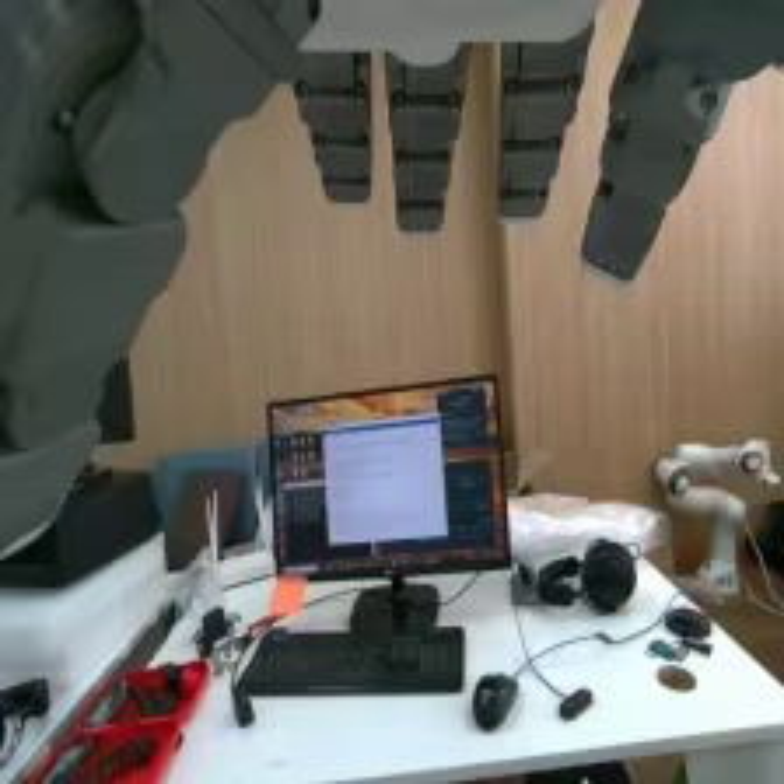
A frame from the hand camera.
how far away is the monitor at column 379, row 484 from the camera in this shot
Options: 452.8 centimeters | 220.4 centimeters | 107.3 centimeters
107.3 centimeters

